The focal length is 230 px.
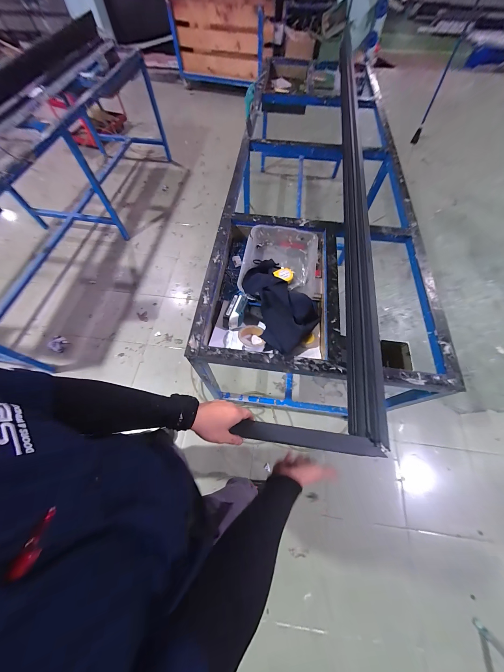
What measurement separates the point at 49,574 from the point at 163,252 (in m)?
2.124

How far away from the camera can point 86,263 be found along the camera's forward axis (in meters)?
1.904

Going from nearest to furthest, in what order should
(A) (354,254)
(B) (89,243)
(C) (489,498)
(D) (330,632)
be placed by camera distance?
1. (A) (354,254)
2. (D) (330,632)
3. (C) (489,498)
4. (B) (89,243)

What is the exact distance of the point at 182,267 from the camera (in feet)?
6.315

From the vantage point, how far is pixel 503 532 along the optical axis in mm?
1170

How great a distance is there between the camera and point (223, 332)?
816 millimetres

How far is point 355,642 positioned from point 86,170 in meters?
3.026

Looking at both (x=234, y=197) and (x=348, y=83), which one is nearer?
(x=234, y=197)

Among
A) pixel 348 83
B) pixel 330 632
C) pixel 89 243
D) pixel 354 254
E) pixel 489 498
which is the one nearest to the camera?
pixel 354 254

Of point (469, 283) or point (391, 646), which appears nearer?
point (391, 646)

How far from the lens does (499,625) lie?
3.214 ft

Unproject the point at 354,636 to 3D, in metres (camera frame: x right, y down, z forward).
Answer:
(0.453, 1.329, 1.015)

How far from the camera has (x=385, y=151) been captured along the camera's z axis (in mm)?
1248

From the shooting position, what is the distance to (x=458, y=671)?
960 millimetres

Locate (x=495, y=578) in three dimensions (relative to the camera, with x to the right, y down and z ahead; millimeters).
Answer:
(1117, 1112, 1052)

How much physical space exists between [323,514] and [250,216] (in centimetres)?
150.1

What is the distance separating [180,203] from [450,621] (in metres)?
3.280

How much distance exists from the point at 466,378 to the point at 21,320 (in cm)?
311.6

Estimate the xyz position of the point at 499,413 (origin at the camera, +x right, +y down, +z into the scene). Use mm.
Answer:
(1557, 485, 1443)

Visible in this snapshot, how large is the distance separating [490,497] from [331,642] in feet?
3.632

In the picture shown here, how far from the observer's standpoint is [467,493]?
1.278m

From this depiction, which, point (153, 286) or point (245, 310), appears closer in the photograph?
point (245, 310)

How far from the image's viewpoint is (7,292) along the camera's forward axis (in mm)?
1802
